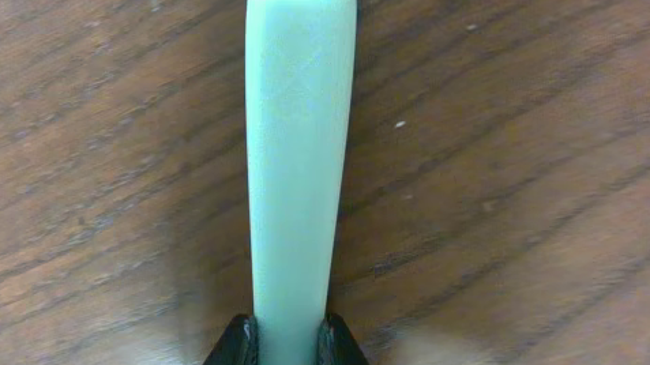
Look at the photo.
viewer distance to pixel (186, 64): 0.096 m
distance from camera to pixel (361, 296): 0.098 m
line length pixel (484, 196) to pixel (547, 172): 0.013 m
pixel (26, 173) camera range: 0.098 m
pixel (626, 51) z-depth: 0.094 m
